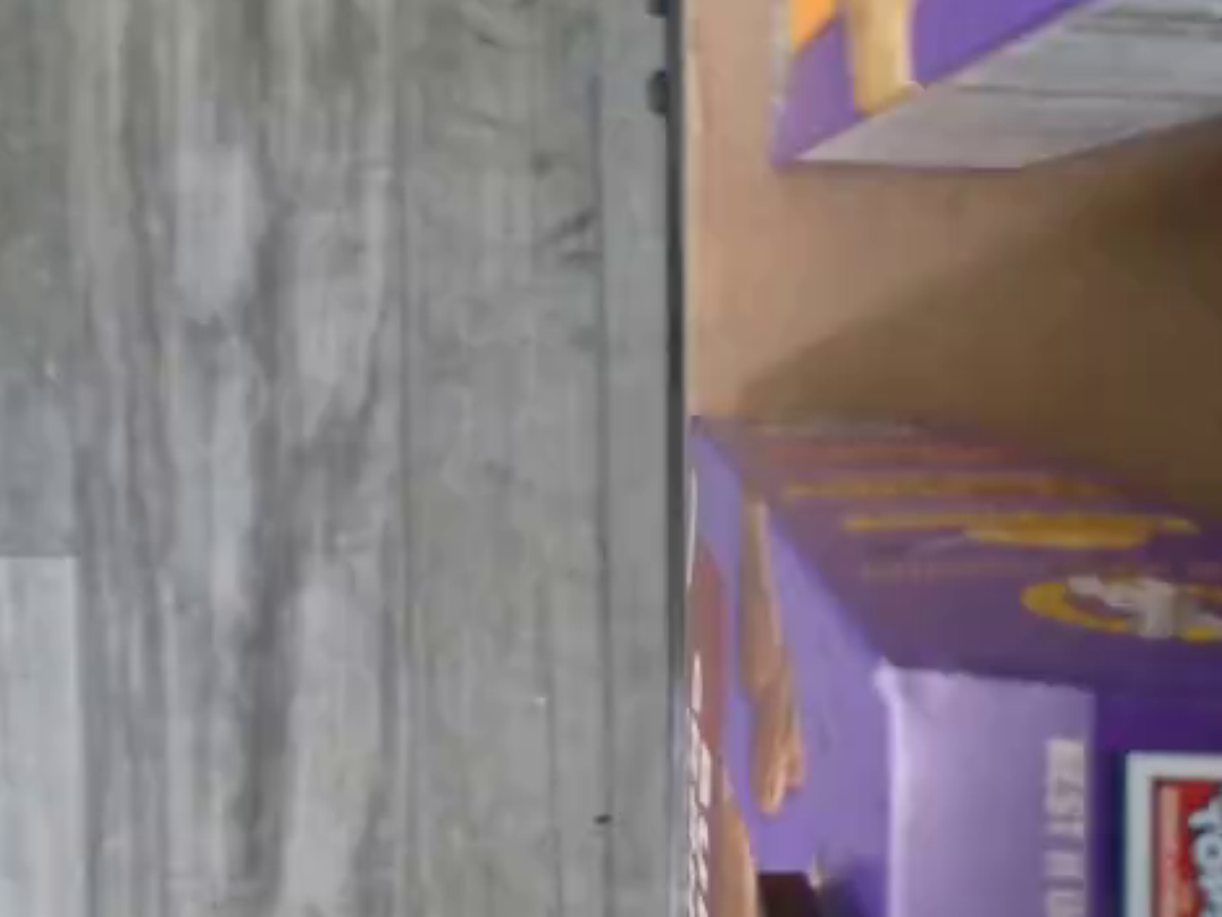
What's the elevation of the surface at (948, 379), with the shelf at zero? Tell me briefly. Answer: It's 0.0 cm up.
